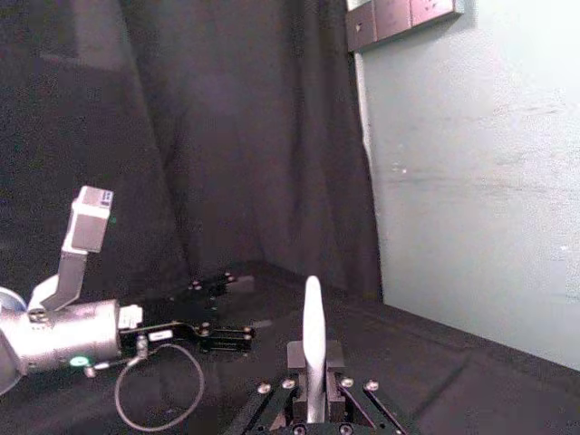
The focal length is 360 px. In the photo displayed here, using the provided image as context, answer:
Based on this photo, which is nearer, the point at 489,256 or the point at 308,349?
the point at 308,349

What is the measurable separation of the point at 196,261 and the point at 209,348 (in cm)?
51.6

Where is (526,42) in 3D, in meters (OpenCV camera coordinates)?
(0.405, -0.301, 0.603)

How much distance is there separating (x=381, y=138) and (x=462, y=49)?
0.259 meters

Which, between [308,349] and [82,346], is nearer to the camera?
[308,349]

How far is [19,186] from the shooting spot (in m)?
0.662

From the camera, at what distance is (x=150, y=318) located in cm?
36.9

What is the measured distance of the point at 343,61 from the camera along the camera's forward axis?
2.833 ft

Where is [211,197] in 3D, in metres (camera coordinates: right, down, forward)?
(-0.184, -0.050, 0.846)

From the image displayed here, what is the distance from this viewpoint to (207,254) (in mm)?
869

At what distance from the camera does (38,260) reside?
69.7cm

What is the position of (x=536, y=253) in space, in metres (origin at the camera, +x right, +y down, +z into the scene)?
(0.466, 0.066, 0.668)

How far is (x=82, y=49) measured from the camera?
672 millimetres

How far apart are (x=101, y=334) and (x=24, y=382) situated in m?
0.289

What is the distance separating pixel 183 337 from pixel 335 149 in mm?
646

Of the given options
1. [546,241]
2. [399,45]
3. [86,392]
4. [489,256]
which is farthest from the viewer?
[399,45]

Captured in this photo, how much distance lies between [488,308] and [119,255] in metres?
0.806

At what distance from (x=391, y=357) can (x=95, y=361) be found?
0.337 meters

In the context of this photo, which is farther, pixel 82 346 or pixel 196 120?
pixel 196 120

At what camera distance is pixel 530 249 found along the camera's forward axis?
67.4cm

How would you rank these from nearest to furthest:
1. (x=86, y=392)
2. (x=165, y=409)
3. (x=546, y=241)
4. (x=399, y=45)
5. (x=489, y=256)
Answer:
(x=165, y=409), (x=86, y=392), (x=546, y=241), (x=489, y=256), (x=399, y=45)

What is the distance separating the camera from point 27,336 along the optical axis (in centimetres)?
31.8

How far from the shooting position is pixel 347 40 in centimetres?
85.2
